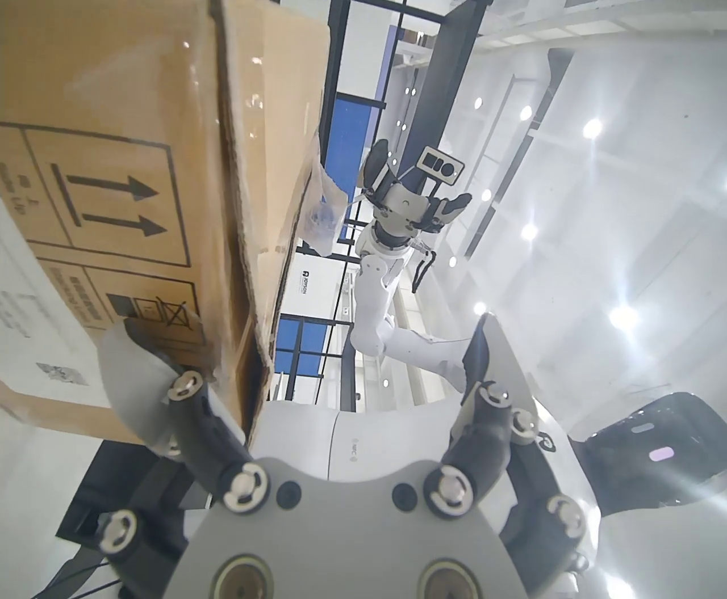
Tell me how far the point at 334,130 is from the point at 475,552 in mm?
3007

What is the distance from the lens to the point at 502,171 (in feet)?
16.227

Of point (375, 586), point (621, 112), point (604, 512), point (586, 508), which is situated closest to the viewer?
point (375, 586)

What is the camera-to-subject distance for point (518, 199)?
4.762 metres

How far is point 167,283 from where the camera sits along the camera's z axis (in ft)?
0.268

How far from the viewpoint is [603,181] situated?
11.939 ft

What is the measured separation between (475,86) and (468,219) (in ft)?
8.728

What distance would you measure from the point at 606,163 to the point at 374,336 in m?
5.104

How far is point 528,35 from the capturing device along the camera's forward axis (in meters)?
3.795

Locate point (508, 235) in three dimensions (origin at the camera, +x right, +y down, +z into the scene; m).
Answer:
(2.981, -1.271, 4.946)

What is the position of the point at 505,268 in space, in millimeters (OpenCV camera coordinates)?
(2943, -678, 5005)

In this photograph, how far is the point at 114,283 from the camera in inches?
3.26

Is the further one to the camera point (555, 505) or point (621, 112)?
point (621, 112)

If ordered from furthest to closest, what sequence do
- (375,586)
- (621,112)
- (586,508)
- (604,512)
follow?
(621,112) → (604,512) → (586,508) → (375,586)

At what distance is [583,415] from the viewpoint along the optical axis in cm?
372.7

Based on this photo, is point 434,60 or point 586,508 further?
point 434,60

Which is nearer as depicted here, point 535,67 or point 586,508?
point 586,508

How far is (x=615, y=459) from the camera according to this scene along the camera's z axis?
0.436 metres

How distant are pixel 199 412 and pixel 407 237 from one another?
384 millimetres

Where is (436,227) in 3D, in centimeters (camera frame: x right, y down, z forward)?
(11.7, -10.1, 35.6)

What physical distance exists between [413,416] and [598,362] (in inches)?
185.13

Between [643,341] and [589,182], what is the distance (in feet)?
7.705

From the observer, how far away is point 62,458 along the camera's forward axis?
216 mm
